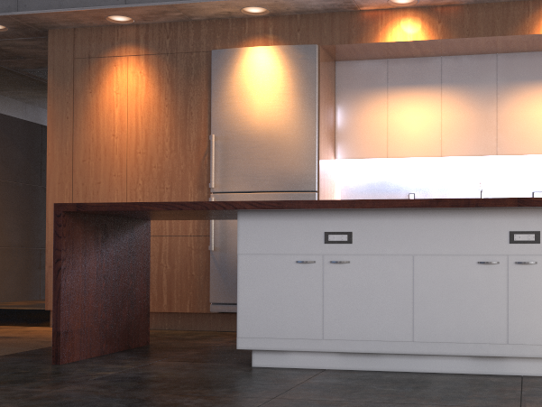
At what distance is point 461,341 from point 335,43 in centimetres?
333

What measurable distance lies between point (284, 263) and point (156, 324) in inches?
115

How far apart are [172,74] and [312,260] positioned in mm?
3249

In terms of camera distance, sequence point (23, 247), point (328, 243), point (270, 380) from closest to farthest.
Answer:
point (270, 380)
point (328, 243)
point (23, 247)

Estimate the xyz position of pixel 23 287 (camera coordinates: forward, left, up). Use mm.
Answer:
(9059, 2680, -925)

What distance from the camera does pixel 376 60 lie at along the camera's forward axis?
7.23 m

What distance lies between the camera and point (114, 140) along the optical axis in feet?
24.2

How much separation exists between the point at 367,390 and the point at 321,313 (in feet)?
2.60

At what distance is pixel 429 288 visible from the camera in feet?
14.2

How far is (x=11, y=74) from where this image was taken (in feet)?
30.5

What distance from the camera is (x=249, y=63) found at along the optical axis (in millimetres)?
6956

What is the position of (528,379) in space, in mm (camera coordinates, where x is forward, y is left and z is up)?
(4055, -1356, -926)

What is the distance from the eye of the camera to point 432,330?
14.1ft

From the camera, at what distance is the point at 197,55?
7181mm

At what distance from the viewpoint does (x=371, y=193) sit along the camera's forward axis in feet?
24.3

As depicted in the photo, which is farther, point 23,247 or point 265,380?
point 23,247

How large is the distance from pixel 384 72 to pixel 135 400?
4439 mm

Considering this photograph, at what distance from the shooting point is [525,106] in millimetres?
6789

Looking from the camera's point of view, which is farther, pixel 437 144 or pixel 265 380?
pixel 437 144

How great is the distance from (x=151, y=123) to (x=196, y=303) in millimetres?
1645

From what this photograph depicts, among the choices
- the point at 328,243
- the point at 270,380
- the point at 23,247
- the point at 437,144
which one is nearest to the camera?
the point at 270,380

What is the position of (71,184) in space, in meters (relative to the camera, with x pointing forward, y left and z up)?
(7.48, 1.78, 0.16)

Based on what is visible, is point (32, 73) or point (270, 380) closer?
point (270, 380)
